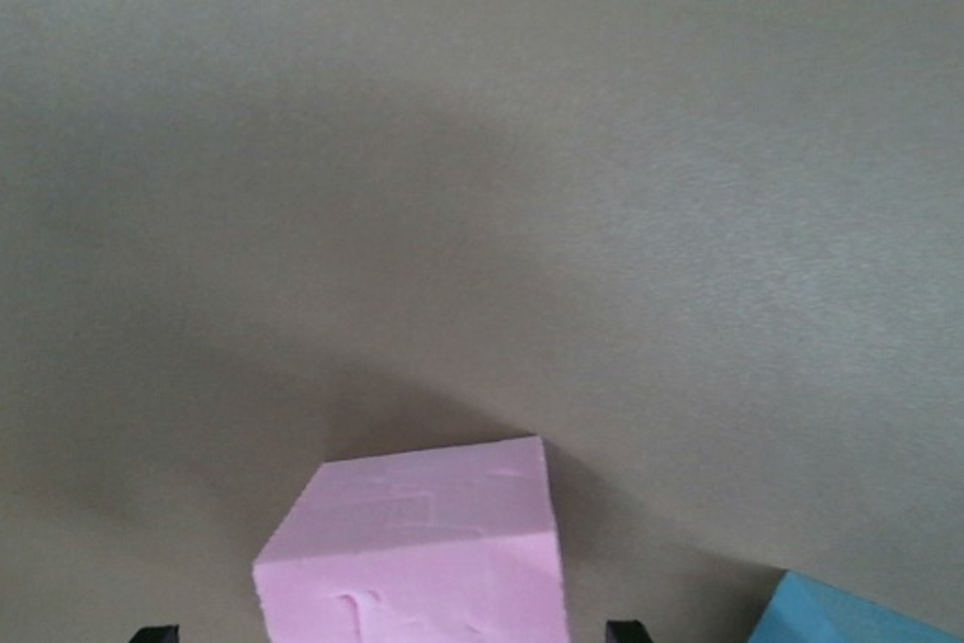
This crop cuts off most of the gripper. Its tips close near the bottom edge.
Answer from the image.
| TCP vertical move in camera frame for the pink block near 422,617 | Up |
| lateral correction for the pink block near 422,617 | Right: 7 millimetres |
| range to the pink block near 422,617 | 143 millimetres |
